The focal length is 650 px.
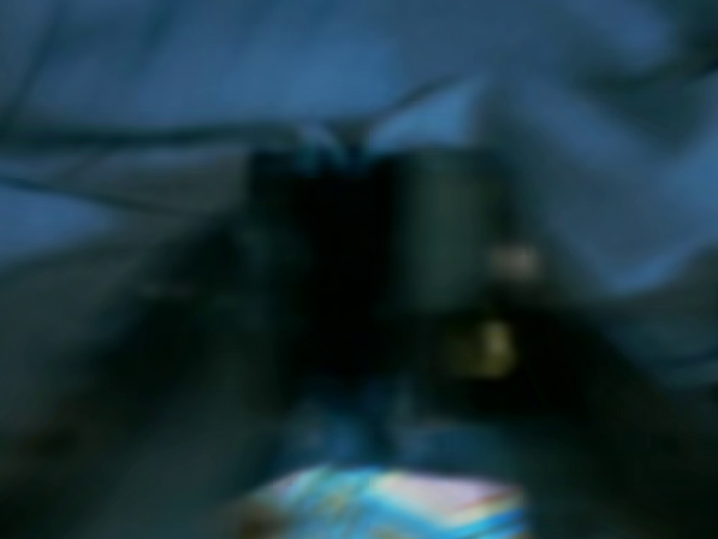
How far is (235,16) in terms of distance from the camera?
0.377 feet

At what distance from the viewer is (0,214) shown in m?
0.119

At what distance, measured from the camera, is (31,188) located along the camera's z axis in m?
0.118

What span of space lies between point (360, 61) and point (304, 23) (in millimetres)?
12

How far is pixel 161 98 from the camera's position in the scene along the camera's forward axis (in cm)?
11.5

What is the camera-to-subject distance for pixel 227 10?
0.115 m

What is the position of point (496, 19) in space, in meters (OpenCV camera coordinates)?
(0.025, -0.045, 0.114)

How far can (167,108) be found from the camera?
4.54 inches

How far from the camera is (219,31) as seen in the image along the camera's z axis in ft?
0.378

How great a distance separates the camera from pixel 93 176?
116 mm

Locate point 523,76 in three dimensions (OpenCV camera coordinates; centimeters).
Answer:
(2.9, -3.4, 11.4)

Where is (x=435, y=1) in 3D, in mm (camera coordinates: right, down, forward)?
(14, -48, 114)

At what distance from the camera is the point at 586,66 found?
11.4 centimetres
